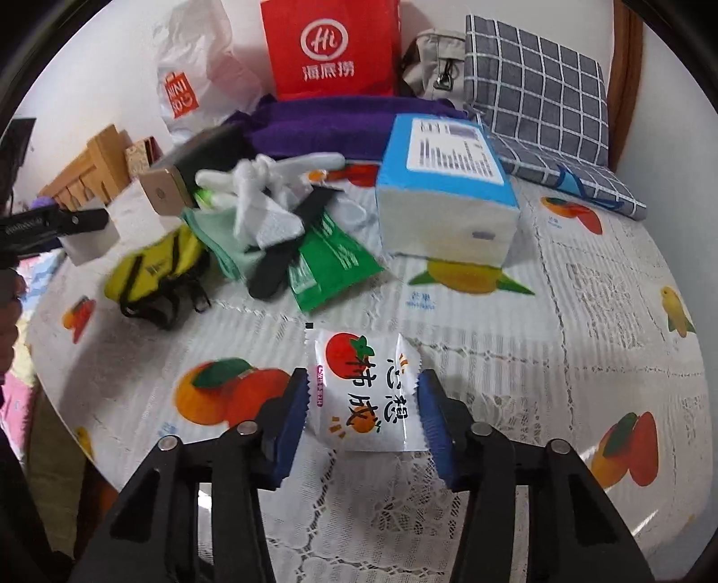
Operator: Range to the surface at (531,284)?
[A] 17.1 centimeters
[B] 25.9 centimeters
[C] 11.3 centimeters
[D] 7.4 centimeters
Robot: [A] 17.1 centimeters
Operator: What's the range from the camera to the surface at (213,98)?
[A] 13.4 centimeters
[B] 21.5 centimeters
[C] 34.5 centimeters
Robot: [C] 34.5 centimeters
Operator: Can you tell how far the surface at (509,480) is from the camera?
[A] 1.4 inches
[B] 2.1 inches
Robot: [B] 2.1 inches
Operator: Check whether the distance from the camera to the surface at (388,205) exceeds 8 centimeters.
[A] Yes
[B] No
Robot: [A] Yes
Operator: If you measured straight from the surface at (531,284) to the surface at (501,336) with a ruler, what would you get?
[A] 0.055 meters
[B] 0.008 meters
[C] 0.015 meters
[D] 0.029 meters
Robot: [A] 0.055 meters
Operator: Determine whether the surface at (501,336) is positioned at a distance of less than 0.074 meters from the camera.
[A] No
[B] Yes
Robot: [A] No
